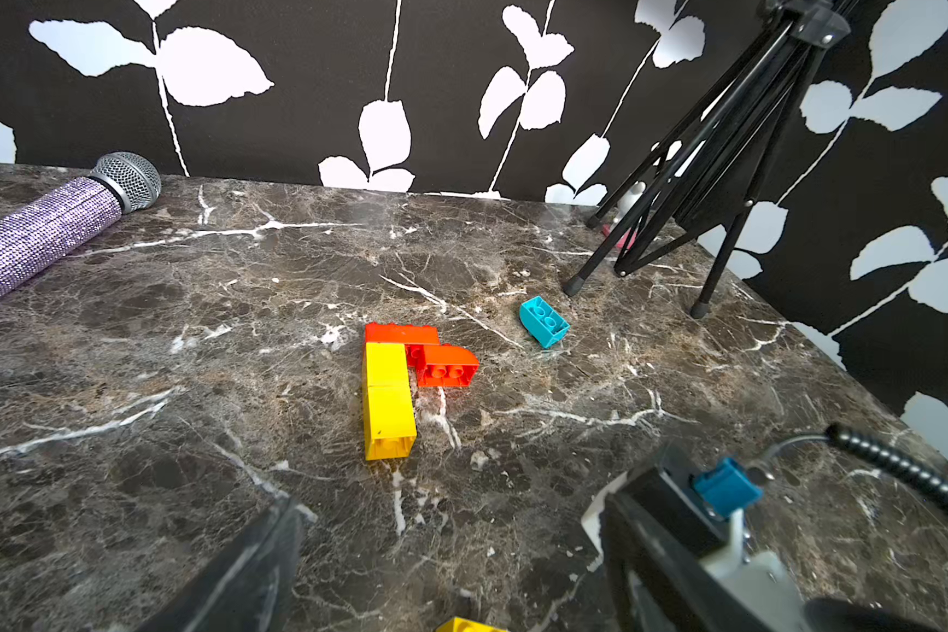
Input: Sideways adjustment for the yellow brick near (390,431)?
Options: right 37 mm | left 37 mm
Output: left 37 mm
Input: Relative to the gripper's current aim, how far over and up or down is the microphone near (29,235)?
Options: right 310 mm; up 6 mm | left 310 mm; up 6 mm
Output: left 310 mm; up 6 mm
